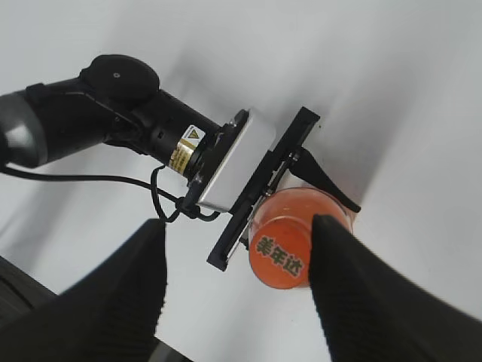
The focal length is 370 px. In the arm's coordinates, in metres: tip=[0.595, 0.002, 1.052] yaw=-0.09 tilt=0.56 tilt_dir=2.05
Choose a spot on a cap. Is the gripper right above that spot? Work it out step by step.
Cap: pixel (282, 253)
Where the gripper would land: (284, 220)
Error right in the image ≈ 0.000 m
Error up in the image ≈ -0.017 m
Image right, in the arm's axes = (cos(yaw), sin(yaw)) = (cos(-0.09), sin(-0.09)) = (0.996, -0.090)
Image up, in the arm's axes = (-sin(yaw), cos(yaw)) = (0.090, 0.996)
Move = error right * image right + error up * image up = 0.000 * (0.996, -0.090) + (-0.017) * (0.090, 0.996) = (-0.002, -0.017) m
Target = tip + move = (0.595, 0.002) + (-0.002, -0.017) = (0.593, -0.015) m
Length of the move = sqrt((-0.002)^2 + (-0.017)^2) = 0.017 m
Lined up (within 0.02 m)? 0.017 < 0.02, so yes
